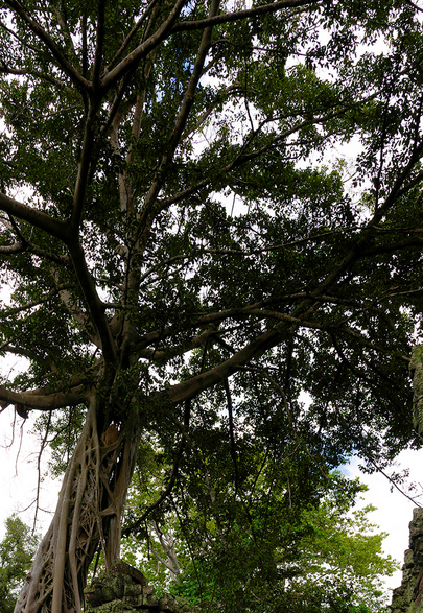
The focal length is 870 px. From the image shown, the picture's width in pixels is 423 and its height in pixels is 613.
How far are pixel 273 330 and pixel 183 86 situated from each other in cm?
391

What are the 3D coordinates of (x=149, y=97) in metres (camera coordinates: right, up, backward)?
(-1.07, 3.55, -15.40)

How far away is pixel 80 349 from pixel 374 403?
16.3 feet

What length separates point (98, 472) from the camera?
14.0 m

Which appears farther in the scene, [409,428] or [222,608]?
[222,608]

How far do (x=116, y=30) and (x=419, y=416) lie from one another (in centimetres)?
686

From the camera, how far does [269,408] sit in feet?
49.1

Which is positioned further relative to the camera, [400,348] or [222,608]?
[222,608]

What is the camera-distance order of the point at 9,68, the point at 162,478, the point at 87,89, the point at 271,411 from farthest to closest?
the point at 162,478, the point at 271,411, the point at 9,68, the point at 87,89

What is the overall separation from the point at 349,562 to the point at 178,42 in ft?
51.5

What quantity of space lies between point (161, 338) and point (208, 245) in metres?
1.59

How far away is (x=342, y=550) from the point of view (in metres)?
23.5

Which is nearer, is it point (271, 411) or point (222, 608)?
point (271, 411)

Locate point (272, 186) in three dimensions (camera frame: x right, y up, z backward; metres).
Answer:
(0.86, 1.70, -12.90)

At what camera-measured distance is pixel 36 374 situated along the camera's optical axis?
14615 millimetres

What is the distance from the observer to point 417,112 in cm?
1079

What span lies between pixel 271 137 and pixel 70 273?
3.46 metres

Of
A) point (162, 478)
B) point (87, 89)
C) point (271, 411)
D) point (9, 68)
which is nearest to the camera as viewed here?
point (87, 89)

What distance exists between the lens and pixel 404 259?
1291 cm

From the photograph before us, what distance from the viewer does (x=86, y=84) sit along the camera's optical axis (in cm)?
813

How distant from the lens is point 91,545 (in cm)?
1426

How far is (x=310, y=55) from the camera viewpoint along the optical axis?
441 inches

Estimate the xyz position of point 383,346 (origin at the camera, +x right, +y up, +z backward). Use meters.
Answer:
(2.47, -0.58, -12.75)
